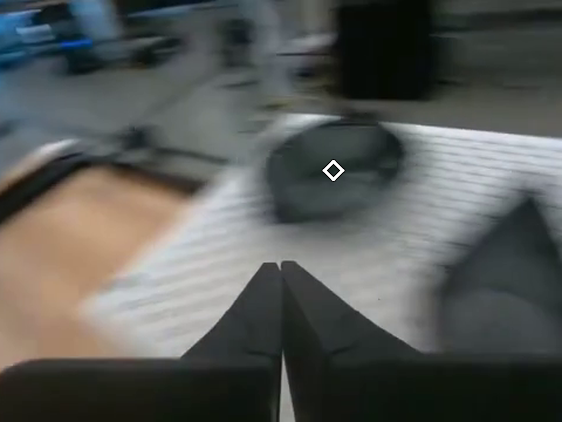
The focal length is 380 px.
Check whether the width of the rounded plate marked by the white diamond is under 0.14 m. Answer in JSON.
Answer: {"value": true}
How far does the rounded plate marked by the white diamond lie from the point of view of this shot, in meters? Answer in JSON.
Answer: {"value_m": 0.206}
